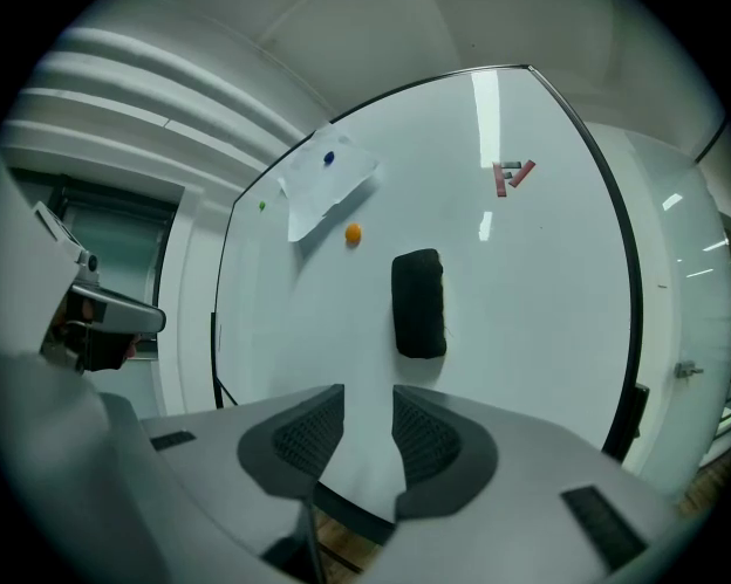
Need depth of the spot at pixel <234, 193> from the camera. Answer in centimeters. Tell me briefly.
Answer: From where the picture was taken, the spot at pixel <234, 193> is about 91 cm away.
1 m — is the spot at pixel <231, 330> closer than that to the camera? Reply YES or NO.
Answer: YES
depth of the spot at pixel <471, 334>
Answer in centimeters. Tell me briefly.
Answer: The spot at pixel <471, 334> has a depth from the camera of 17 cm.
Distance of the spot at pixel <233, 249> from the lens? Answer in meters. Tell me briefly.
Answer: The camera sees the spot at pixel <233, 249> at a depth of 0.62 m.
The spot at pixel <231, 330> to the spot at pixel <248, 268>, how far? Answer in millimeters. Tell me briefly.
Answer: distance from the spot at pixel <231, 330> to the spot at pixel <248, 268> is roughly 248 mm
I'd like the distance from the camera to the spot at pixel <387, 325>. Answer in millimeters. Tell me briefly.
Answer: The camera sees the spot at pixel <387, 325> at a depth of 225 mm.
